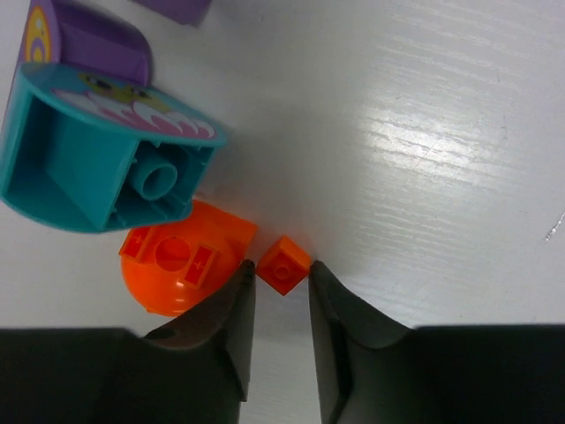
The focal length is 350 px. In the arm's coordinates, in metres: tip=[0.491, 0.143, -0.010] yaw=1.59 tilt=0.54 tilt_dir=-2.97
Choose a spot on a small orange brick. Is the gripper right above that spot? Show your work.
Small orange brick: at (283, 267)
Spot straight below the gripper: (282, 268)
Error right in the picture ≈ 0.002 m
Error up in the picture ≈ 0.007 m
Picture right, in the arm's axes = (cos(yaw), sin(yaw)) = (cos(1.59), sin(1.59)) = (-0.019, 1.000)
Picture up, in the arm's axes = (-sin(yaw), cos(yaw)) = (-1.000, -0.019)
Move = error right × picture right + error up × picture up = 0.002 × (-0.019, 1.000) + 0.007 × (-1.000, -0.019) = (-0.007, 0.002) m
New position = tip + move = (0.491, 0.143) + (-0.007, 0.002) = (0.484, 0.145) m
Distance to move = √((-0.007)² + 0.002²) = 0.007 m
Lined up (within 0.02 m)? 0.007 < 0.02, so yes
